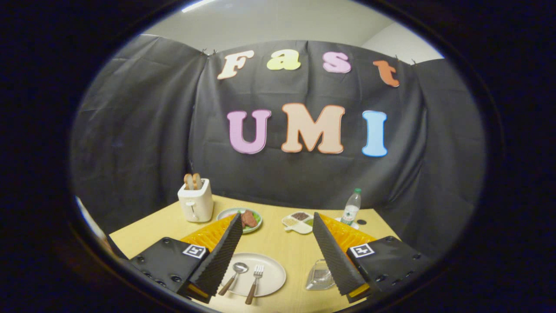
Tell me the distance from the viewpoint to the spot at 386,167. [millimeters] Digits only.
691

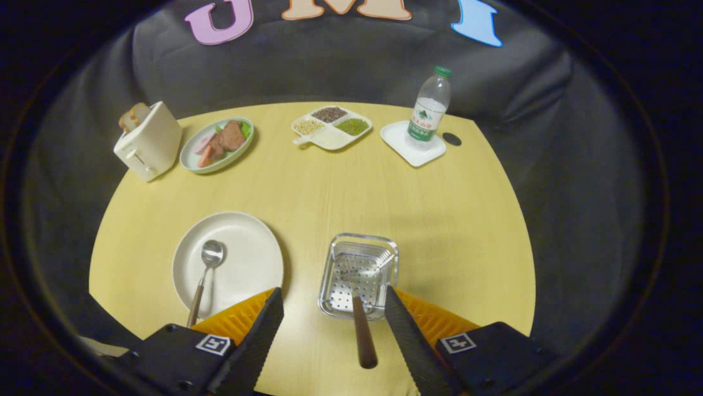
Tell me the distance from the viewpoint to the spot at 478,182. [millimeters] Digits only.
414

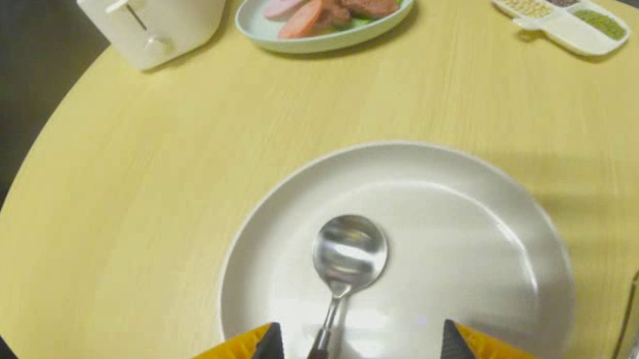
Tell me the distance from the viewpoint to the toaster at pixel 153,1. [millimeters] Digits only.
308

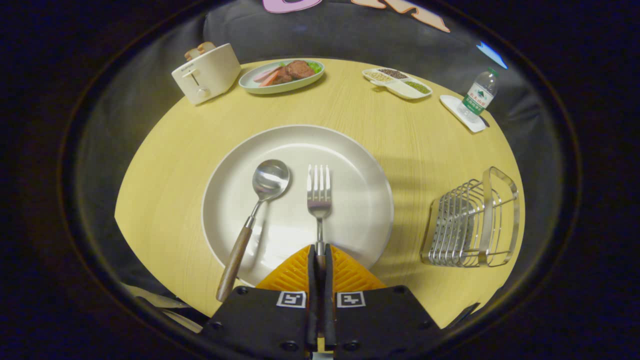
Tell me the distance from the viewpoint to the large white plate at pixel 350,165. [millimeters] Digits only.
197

